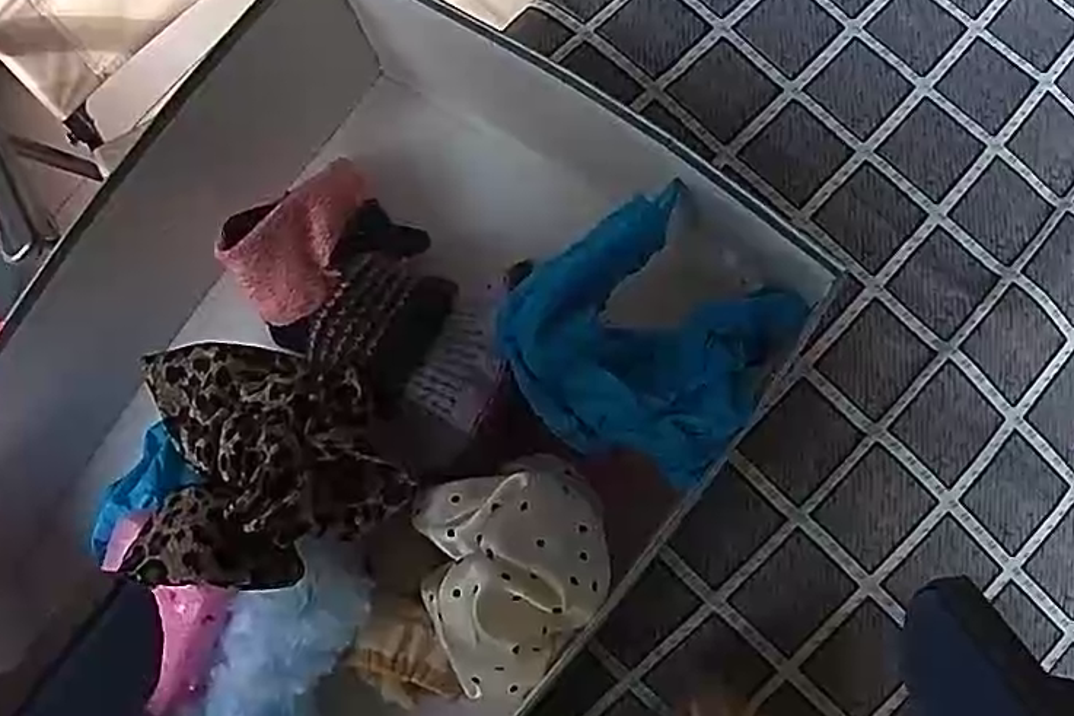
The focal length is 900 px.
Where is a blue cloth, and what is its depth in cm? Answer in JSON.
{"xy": [668, 394], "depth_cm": 23.5}
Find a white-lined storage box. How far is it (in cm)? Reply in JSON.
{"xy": [474, 137], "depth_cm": 35.2}
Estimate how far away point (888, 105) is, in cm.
34.3
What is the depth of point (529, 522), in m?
0.25
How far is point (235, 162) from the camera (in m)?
0.32
